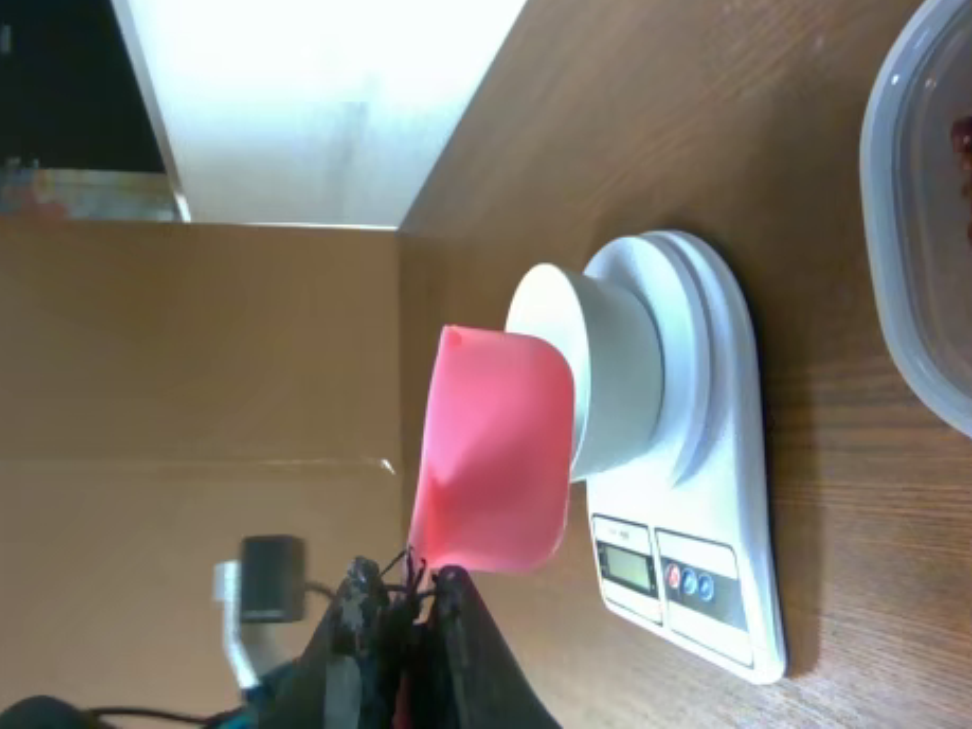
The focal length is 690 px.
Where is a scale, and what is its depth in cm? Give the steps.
Location: (678, 526)
Opposite edges: (651, 234), (693, 652)
Size in pixels = √((693 − 651)² + (652 − 234)²) = 420 px
Physical size ≈ 21.5 cm
Distance from the camera = focal length × physical size / size in pixels = 690 × 21.5 / 420 = 35.3 cm
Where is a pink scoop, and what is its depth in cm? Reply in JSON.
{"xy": [492, 503], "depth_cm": 10.5}
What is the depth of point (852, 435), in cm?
27.4
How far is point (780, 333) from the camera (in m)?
0.314
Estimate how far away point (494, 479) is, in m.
0.106
